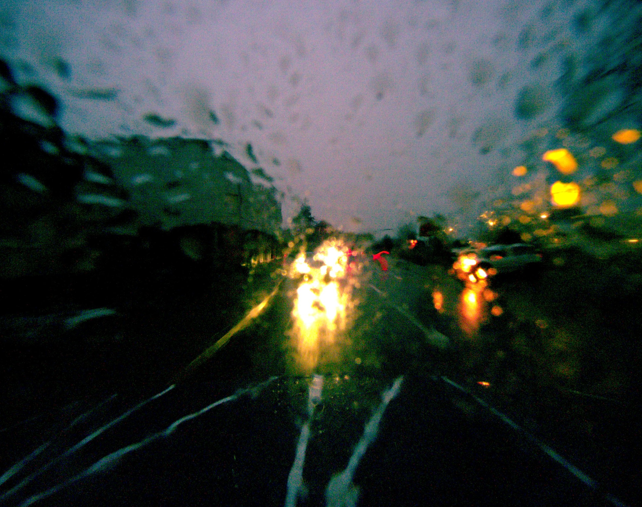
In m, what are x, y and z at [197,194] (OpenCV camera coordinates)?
(-8.12, -3.85, 16.00)

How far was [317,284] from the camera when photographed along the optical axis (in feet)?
45.8

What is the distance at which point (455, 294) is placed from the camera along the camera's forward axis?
12.9 m

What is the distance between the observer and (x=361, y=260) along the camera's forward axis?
60797 millimetres

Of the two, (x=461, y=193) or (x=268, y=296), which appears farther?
(x=461, y=193)

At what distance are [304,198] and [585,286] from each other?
56452 millimetres

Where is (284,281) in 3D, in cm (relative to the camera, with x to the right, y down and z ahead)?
(-202, 154, 1338)

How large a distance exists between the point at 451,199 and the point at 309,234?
42.9m

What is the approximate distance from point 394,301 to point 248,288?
249 inches

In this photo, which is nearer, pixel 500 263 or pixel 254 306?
pixel 254 306

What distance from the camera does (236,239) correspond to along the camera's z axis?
66.7 feet

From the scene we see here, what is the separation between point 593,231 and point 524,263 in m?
46.9

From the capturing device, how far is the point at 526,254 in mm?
12131

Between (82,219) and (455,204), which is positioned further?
(455,204)

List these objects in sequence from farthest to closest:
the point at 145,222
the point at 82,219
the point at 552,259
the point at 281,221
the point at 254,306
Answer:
the point at 281,221 → the point at 552,259 → the point at 145,222 → the point at 82,219 → the point at 254,306

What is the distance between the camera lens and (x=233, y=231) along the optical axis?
19.8m

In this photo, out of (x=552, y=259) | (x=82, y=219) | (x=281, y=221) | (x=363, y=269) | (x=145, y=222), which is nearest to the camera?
(x=82, y=219)

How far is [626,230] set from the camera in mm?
37375

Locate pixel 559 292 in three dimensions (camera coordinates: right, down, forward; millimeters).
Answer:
(8757, 1442, 9076)

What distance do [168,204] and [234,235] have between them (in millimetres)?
5345

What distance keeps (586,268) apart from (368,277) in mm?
51009

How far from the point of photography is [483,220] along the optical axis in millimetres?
23534

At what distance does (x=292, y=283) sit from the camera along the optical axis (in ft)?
42.1
